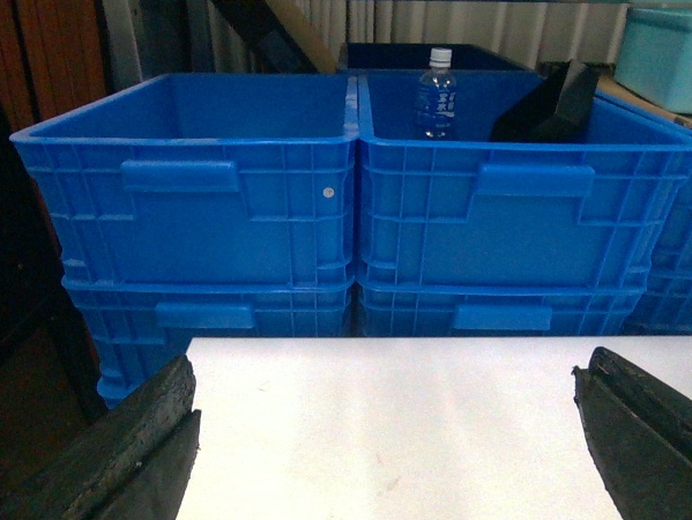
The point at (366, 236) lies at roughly 47.9 cm from the camera.
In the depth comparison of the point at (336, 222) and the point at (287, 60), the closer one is the point at (336, 222).
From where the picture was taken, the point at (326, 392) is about 43.5 cm away.
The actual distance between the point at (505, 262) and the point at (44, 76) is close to 75.9 cm.
